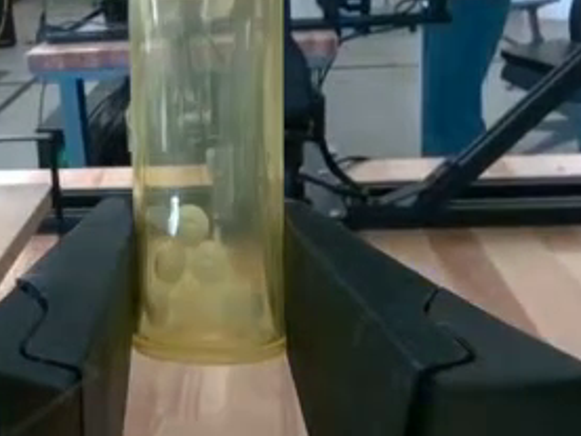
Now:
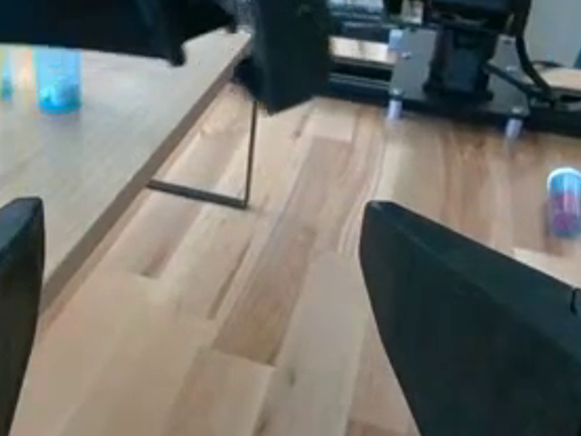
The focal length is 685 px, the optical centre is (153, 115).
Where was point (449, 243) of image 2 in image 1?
on the gripper
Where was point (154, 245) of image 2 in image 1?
out of view
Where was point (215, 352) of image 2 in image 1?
out of view
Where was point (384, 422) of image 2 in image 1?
out of view
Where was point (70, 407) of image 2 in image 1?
out of view
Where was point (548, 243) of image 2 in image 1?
hidden
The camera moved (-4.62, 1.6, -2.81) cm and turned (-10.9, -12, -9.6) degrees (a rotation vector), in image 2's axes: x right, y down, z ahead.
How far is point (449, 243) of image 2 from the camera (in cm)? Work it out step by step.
In image 1: it moves with the camera, so can't triangulate
Estimated depth ≈ 8.8 cm
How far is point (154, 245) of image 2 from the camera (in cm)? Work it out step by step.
In image 1: out of view, so can't triangulate
Estimated depth ≈ 48.8 cm
